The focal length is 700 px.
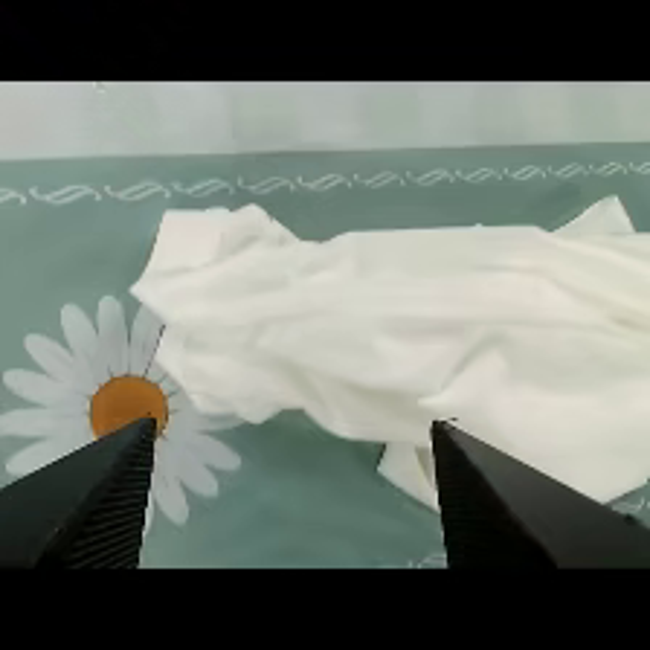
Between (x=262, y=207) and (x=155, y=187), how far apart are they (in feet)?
0.188

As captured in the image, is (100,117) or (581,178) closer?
(100,117)

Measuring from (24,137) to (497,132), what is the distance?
277 mm

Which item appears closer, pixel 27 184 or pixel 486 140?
pixel 27 184

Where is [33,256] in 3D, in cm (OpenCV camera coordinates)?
(-12.7, -3.7, 32.8)

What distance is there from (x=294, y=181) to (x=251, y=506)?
0.175 meters

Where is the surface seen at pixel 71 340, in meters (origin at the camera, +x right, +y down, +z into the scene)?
(-0.110, 0.002, 0.330)

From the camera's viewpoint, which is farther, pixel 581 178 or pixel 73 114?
pixel 581 178

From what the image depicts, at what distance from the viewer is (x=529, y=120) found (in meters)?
0.447

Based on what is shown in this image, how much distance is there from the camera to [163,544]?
13.35 inches

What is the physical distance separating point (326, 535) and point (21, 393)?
0.558 ft

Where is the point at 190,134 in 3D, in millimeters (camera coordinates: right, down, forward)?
(-59, -105, 363)

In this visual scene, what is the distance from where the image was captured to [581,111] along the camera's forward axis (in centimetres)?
46.4

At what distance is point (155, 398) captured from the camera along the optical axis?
34.1 cm

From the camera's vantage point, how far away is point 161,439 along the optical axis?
0.340 meters

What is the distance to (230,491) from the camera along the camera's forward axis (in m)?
0.352

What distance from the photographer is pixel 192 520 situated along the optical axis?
0.345 m

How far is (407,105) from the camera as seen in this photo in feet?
1.358

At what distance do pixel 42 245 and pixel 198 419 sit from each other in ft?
0.369

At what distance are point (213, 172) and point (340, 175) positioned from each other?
0.074 m

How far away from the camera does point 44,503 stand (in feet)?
0.277
